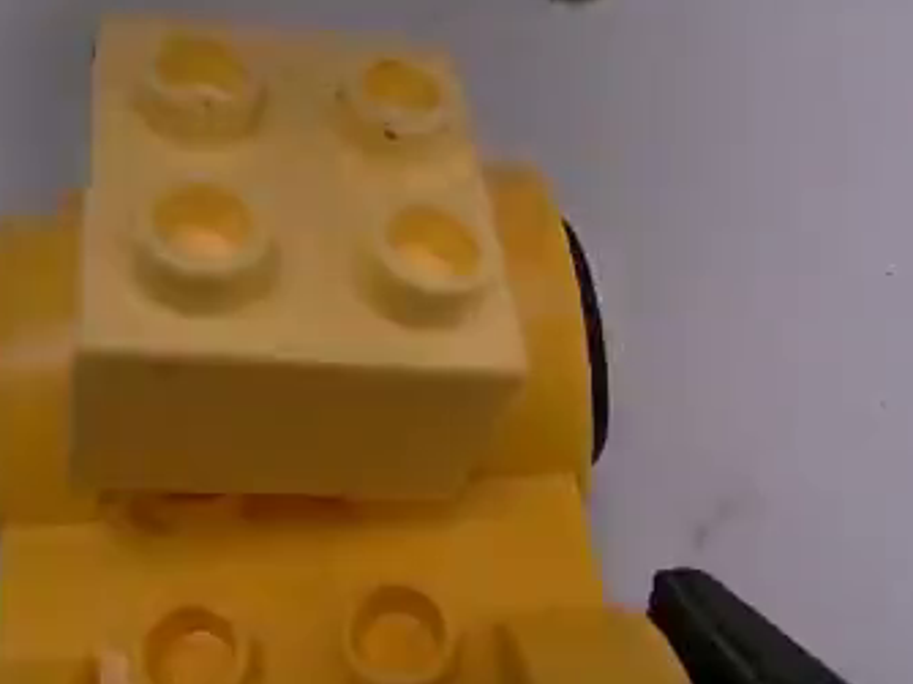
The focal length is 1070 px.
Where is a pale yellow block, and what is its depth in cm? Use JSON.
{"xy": [279, 246], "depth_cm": 7.8}
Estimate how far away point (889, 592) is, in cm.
10.5
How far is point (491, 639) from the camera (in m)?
0.085
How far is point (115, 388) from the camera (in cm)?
7.3
